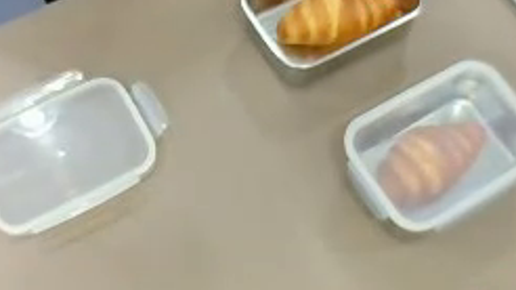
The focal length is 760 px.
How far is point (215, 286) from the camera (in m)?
0.72
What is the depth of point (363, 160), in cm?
78.5
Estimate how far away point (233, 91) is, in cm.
82.8
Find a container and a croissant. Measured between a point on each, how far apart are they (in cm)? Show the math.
Container: at (468, 93), depth ≈ 80.1 cm
Croissant: at (426, 158), depth ≈ 74.5 cm
Gap in the image plane ≈ 9.0 cm
Depth gap = 80.1 − 74.5 = 5.6 cm
Total distance = √(gap in the image plane² + depth gap²) = √(9.0² + 5.6²) = 10.6 cm
